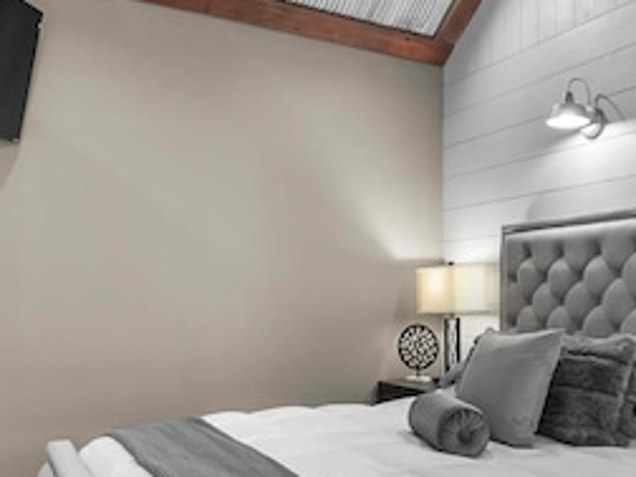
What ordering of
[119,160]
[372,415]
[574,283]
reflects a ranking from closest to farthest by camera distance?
[372,415] → [574,283] → [119,160]

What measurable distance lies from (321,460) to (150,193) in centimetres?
225

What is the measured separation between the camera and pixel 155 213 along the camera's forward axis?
415 centimetres

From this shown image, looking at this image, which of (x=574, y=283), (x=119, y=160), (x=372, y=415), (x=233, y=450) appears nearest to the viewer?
(x=233, y=450)

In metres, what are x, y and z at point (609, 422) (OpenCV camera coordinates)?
(0.94, 0.60, 2.33)

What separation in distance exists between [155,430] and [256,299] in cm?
157

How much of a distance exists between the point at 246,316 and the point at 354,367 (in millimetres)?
694

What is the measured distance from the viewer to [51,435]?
393 centimetres

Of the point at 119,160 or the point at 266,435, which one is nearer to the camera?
the point at 266,435

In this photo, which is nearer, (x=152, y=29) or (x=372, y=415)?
(x=372, y=415)

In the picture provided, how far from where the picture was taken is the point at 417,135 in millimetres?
4771

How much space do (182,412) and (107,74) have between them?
1.71 m

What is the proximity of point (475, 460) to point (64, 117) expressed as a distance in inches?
108

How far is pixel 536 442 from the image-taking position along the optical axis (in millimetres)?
2391

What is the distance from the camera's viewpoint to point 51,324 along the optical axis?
3967mm

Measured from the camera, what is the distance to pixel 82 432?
13.0 feet

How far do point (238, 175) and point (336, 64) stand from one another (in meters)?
0.89

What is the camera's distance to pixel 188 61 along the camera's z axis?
4.27m

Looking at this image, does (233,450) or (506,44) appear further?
(506,44)

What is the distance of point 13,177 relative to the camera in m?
3.95

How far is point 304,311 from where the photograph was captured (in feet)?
14.4

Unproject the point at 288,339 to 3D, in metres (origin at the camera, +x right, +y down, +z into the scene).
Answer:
(-0.13, 0.56, 4.35)

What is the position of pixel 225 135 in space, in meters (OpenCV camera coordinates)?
(-0.45, -0.54, 4.31)
